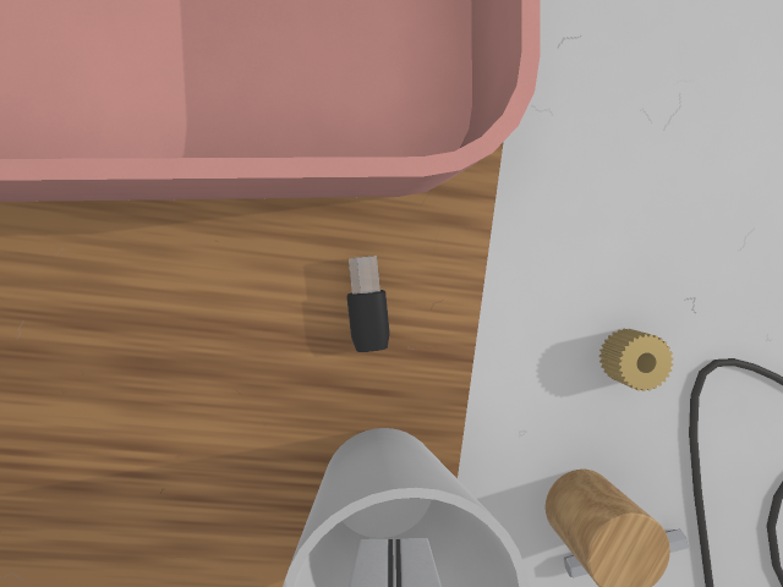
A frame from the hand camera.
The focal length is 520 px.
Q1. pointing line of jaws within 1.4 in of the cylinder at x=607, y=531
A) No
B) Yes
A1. A

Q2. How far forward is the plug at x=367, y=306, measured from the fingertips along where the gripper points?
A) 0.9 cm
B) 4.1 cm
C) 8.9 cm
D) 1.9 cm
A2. C

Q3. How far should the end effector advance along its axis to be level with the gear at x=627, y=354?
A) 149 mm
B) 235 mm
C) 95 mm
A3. C

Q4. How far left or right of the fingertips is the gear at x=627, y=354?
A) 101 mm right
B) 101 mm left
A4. A

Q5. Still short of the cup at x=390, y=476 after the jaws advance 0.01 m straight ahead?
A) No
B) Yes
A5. B

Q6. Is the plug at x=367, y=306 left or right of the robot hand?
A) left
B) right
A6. A

